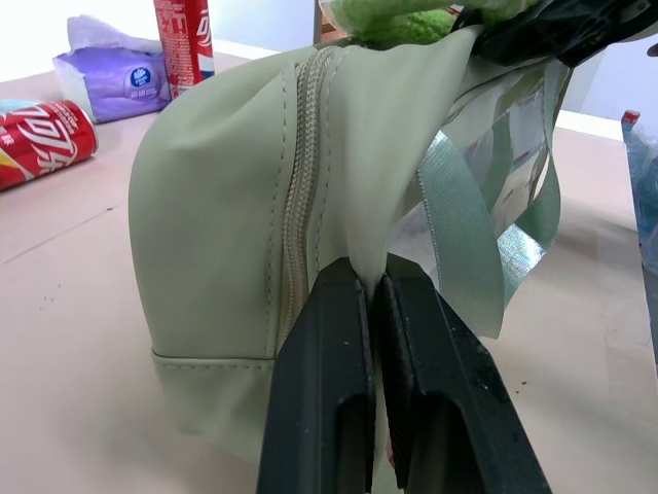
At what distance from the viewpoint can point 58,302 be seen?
0.770 feet

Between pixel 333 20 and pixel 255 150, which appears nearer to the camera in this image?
pixel 255 150

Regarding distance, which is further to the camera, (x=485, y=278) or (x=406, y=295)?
(x=485, y=278)

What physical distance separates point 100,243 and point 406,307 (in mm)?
274

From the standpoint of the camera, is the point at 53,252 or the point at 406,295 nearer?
the point at 406,295

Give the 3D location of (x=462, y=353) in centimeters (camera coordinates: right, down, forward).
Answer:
(2.1, 1.7, 6.5)

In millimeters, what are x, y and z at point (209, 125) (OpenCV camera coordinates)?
(-32, -32, 105)

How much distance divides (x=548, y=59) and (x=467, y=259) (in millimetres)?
101

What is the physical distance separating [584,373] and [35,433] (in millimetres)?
276

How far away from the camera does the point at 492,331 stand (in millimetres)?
143

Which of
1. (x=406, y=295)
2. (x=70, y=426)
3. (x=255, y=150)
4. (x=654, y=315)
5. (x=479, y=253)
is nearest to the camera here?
(x=406, y=295)

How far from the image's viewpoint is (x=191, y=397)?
0.131m

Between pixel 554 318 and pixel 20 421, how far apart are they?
0.294 metres

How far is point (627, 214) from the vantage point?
37.2 centimetres

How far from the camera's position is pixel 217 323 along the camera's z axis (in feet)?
0.391

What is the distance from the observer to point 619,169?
1.494ft

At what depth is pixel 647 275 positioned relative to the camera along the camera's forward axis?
0.994 feet

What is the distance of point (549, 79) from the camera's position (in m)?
0.173

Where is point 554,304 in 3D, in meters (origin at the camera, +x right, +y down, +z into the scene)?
(0.150, 0.038, 0.267)

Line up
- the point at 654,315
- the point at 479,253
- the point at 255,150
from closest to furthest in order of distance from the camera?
the point at 255,150
the point at 479,253
the point at 654,315

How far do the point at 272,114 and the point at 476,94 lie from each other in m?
0.073

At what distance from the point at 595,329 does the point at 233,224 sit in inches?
9.68

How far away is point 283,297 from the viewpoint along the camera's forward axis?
0.115 metres
